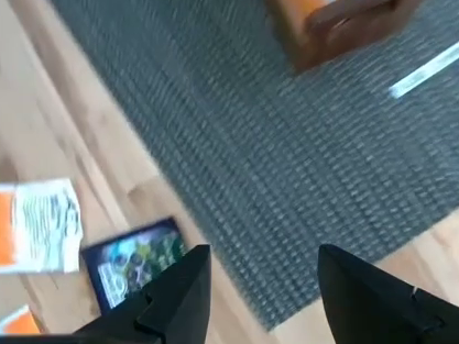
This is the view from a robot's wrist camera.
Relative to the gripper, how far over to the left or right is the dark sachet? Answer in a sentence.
My estimate is 78 millimeters to the left.
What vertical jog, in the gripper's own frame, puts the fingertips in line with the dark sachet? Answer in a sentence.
Nudge it 74 millimeters down.
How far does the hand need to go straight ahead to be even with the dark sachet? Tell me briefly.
122 millimeters along the approach axis.
